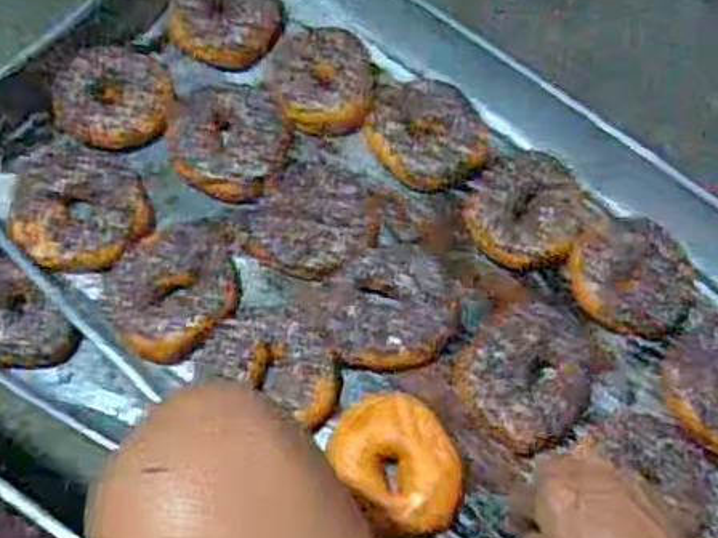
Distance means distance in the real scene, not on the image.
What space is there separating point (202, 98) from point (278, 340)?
9.10 inches

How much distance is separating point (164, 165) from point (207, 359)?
176 millimetres

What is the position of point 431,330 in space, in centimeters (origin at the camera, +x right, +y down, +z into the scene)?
(5.5, 4.6, 68.3)

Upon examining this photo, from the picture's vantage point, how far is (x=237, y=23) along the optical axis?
0.805 m

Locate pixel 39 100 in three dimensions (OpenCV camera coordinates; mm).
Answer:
(-266, -141, 765)

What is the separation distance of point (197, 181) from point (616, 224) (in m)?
0.338

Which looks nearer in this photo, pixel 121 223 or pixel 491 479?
pixel 491 479

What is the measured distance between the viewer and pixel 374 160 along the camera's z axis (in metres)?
0.746

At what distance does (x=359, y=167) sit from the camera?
29.26 inches

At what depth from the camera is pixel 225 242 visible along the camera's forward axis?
72.7cm

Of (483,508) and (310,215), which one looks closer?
(483,508)

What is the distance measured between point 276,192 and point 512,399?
25.2cm

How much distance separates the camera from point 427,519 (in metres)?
0.626

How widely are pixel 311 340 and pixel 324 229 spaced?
94 millimetres

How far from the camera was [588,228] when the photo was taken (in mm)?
712

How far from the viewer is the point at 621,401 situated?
2.232ft

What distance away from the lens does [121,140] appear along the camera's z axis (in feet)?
2.489

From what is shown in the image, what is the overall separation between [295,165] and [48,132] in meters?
0.205

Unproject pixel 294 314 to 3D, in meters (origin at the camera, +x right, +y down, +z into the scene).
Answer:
(-0.049, 0.034, 0.686)

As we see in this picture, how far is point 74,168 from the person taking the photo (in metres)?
0.745

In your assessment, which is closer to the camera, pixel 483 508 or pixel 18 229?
pixel 483 508
